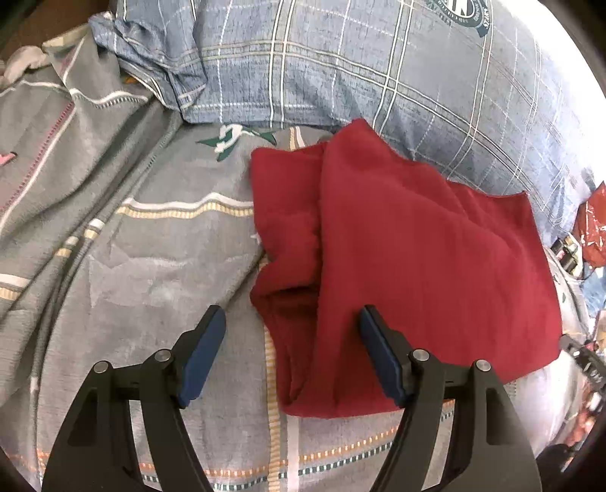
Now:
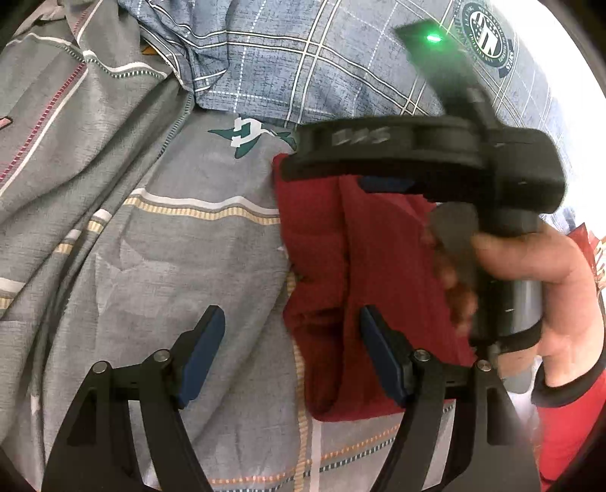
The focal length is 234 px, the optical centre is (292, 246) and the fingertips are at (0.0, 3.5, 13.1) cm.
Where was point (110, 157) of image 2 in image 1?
[101, 175]
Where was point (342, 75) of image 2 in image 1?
[313, 66]
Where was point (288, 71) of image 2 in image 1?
[261, 73]
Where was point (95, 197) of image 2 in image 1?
[90, 209]
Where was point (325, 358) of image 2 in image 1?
[295, 342]
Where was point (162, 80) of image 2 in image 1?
[144, 104]
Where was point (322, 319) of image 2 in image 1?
[292, 300]
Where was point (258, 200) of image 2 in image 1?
[233, 195]
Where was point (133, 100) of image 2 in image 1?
[116, 124]
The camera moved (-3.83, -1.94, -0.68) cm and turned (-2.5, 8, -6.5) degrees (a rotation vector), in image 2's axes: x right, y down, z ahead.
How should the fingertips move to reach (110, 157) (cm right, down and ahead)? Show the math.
In image 1: (101, 175)
Lens distortion: too large to triangulate
Estimated depth ≈ 12.1 cm
Right of the camera ≈ -13.1 cm
Down from the camera ≈ -6.4 cm
Offset = (right, down, depth) - fingertips = (-13.1, -6.4, 12.1) - (0.0, 3.5, 13.1) = (-13.1, -9.9, -1.0) cm
Is that point where the fingertips would close? no
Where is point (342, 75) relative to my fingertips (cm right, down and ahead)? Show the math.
In image 1: (313, 66)
Lens distortion: significant, but it mostly cancels in the depth
With the camera's turn undone = (313, 66) rotated by (2.5, -8, 6.5) degrees = (302, 53)
Parallax in x = 302 - 342 = -40 px
Pixels from centre = 302 - 292 = 10 px
Depth = (focal length × move right - pixels from centre × move ahead) / parallax = (234 × (-3.83) - 10 × (-0.68)) / (-40) = (-896.22 - (-6.8)) / (-40) = -889.42 / (-40) = 22.2 cm
Right of the camera ≈ 6.1 cm
Down from the camera ≈ -20.6 cm
Offset = (right, down, depth) - fingertips = (6.1, -20.6, 22.2) - (0.0, 3.5, 13.1) = (6.1, -24.1, 9.1) cm
Is that point where the fingertips would close? no
